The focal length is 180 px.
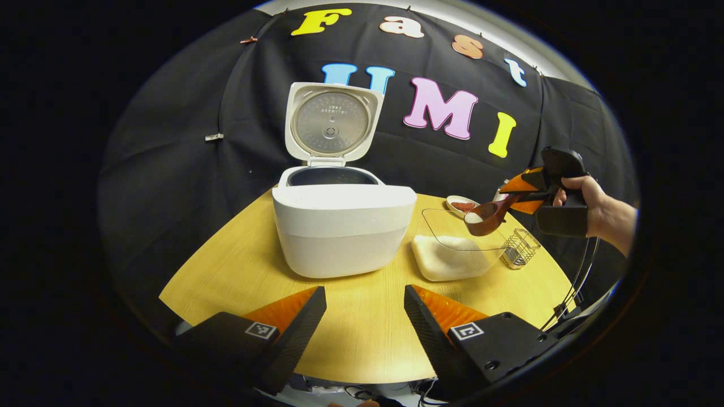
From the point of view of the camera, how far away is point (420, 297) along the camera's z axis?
118 mm

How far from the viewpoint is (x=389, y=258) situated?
1.034ft

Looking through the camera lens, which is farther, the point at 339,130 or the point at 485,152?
the point at 485,152

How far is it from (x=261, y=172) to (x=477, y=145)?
3.560 feet

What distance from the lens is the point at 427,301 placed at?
4.34 inches

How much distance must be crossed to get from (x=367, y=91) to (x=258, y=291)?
0.541 m

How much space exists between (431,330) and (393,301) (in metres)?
0.235

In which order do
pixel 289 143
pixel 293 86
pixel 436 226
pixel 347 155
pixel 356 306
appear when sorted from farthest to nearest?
pixel 436 226, pixel 347 155, pixel 289 143, pixel 293 86, pixel 356 306

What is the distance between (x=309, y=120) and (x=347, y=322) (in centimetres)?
48.6

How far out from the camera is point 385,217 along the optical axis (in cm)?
24.3

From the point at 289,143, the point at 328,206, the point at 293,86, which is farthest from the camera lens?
the point at 289,143

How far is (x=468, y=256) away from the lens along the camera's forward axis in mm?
293

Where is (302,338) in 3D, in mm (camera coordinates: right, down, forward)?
(-39, 94, 80)

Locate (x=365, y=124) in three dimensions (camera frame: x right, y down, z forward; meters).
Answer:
(0.001, -0.246, 0.432)

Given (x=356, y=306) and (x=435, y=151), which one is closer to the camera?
(x=356, y=306)

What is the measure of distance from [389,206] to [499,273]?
417 millimetres

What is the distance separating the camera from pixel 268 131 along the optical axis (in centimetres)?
68.3

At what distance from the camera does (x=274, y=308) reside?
9.6 centimetres

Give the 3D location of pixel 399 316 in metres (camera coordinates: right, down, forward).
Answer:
(0.059, 0.212, 0.252)

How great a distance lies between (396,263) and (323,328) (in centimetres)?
22.4

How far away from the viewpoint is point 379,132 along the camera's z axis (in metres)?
0.736

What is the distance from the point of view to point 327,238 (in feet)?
0.762

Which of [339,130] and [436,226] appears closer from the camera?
[339,130]
